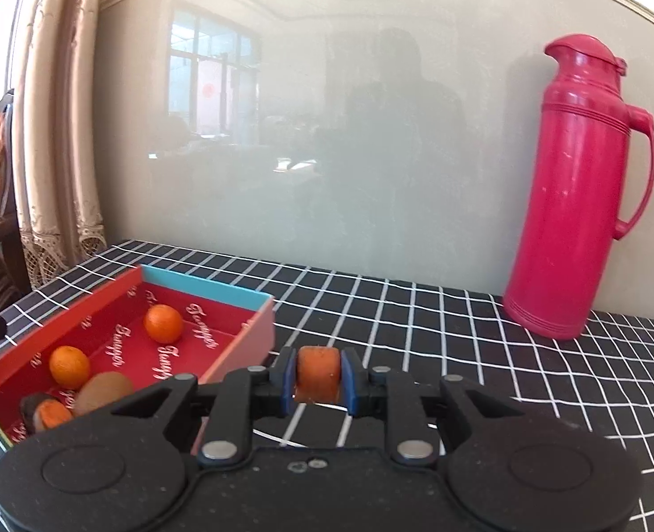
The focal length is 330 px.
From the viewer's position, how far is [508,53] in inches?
13.57

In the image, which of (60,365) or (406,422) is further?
(60,365)

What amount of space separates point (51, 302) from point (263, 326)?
1.073ft

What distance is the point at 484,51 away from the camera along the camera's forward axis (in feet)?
1.165

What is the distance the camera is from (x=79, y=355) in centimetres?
22.1

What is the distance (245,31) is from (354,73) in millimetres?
198

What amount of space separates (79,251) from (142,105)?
0.337m

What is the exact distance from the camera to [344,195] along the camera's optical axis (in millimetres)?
488

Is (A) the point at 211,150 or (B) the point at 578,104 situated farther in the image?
(A) the point at 211,150

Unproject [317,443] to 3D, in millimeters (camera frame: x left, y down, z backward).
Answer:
(6, 129, -218)

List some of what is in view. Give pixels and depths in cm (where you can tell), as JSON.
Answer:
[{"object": "tall pink thermos", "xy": [580, 187], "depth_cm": 29.2}, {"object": "brown kiwi", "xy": [103, 392], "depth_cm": 17.7}, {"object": "red box", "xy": [236, 343], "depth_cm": 23.0}, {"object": "orange fruit", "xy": [317, 374]}]

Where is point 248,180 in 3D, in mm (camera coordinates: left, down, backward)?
(127, -140, -519)

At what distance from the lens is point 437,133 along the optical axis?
0.420m

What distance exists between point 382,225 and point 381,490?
1.510 ft

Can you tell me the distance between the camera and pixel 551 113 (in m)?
0.297

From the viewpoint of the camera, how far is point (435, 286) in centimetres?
46.3

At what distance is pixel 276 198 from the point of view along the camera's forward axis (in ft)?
1.697

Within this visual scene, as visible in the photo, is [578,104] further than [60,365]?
Yes
